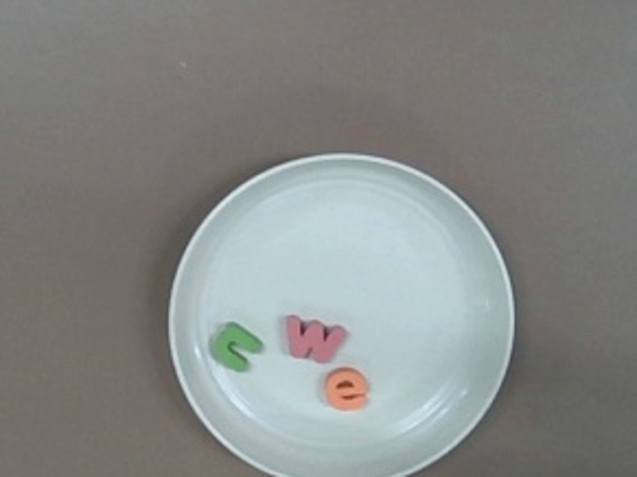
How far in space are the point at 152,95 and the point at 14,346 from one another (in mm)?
178

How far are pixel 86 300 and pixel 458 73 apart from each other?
0.848 ft

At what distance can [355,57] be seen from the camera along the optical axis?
492 millimetres

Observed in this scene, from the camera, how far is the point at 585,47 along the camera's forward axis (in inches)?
19.54

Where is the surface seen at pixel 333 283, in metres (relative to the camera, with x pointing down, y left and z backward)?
(0.027, -0.008, -0.505)

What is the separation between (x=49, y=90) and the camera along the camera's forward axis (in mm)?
488

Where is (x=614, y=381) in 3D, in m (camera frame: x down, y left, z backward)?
(0.086, -0.176, -0.526)

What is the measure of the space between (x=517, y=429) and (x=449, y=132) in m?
0.186

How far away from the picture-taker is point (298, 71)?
49.2 centimetres

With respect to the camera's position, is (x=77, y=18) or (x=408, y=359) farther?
(x=408, y=359)

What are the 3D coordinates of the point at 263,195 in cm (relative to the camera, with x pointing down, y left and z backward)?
(-2.5, 3.2, -48.8)

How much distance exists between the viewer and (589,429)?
530 millimetres

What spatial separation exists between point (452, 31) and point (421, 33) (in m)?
0.017

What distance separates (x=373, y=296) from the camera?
50.7 cm

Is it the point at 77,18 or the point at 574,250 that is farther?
the point at 574,250

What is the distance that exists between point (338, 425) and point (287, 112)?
0.191 m

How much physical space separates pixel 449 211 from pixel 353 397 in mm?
126

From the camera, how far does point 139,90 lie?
49.0 cm

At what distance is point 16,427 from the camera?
518mm

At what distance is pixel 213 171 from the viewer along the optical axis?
0.499 metres
